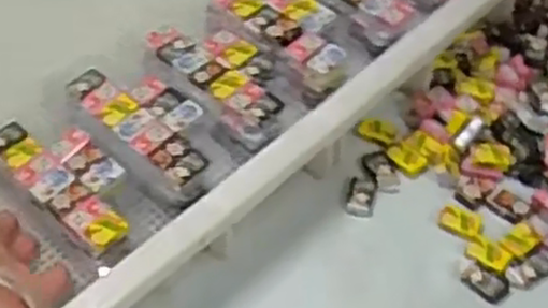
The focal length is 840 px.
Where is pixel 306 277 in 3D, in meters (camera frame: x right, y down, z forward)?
(0.021, 0.080, 0.541)

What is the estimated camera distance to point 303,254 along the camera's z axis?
1.807 ft

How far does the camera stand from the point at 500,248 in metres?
0.543

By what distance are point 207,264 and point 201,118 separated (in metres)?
0.095

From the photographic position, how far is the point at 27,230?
1.707 ft

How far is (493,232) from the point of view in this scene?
55.7 cm

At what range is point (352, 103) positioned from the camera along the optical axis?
1.803 feet

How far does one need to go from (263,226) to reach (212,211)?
78mm

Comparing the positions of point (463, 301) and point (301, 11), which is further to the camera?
point (301, 11)

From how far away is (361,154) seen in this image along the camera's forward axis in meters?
0.599

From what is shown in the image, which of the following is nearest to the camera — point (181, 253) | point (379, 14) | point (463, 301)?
point (181, 253)

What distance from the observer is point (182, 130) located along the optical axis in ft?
1.758

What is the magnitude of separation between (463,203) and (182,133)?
0.195 metres

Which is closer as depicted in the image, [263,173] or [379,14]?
[263,173]

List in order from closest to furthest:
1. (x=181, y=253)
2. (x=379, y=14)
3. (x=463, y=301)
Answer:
(x=181, y=253)
(x=463, y=301)
(x=379, y=14)

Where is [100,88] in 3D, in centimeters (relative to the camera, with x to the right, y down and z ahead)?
(-11.6, -4.4, 55.4)

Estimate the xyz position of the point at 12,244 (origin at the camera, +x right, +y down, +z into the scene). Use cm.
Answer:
(-16.0, 5.5, 50.1)

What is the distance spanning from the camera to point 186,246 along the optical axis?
1.569ft

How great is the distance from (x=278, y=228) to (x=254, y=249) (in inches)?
0.91

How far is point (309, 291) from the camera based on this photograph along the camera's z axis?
0.537m

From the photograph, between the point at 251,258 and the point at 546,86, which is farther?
the point at 546,86

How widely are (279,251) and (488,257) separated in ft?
0.432

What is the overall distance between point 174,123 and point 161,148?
0.80 inches
